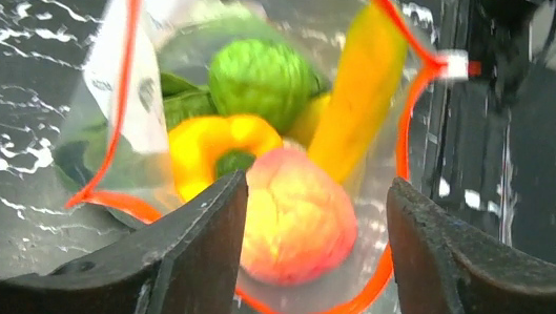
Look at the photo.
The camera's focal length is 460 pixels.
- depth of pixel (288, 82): 0.284 metres.
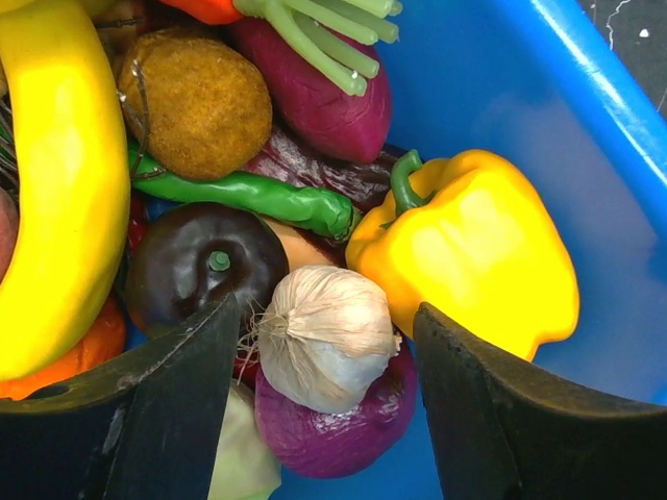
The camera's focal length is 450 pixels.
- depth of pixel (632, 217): 0.134 metres.
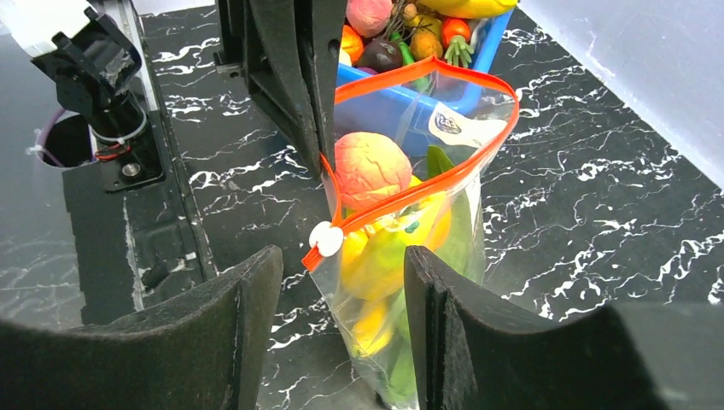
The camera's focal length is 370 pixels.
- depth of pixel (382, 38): 0.516 metres.
